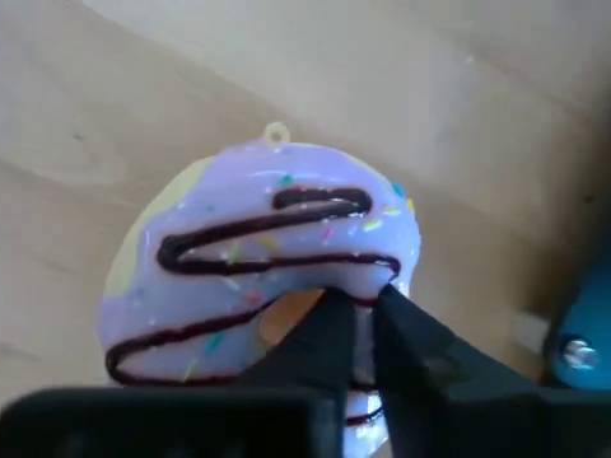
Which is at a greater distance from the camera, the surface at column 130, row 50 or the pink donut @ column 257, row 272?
The surface at column 130, row 50, it's more distant.
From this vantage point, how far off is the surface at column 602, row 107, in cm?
It's about 14.0 cm away.
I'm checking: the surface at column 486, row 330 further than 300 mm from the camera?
No.
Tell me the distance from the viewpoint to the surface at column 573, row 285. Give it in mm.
127 mm, roughly.
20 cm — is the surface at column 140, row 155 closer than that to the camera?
Yes.
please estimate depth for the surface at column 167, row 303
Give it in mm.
The camera is 91 mm from the surface at column 167, row 303.
